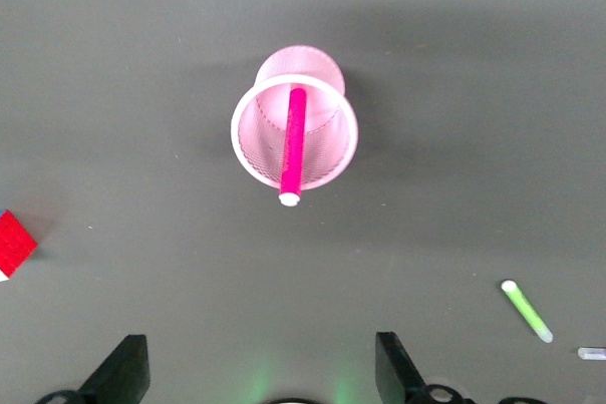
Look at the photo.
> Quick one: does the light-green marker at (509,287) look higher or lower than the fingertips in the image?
higher
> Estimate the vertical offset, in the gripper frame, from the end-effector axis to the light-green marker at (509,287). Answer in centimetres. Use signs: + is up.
-5.7
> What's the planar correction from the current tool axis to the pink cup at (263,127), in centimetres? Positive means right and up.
-1.3, 12.2
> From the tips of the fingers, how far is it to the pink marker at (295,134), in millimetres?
180
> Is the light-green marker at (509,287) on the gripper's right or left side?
right
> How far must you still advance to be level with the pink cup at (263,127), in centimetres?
20.1
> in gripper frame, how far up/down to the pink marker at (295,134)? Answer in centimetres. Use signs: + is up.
10.9
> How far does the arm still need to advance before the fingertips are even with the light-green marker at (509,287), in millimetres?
306
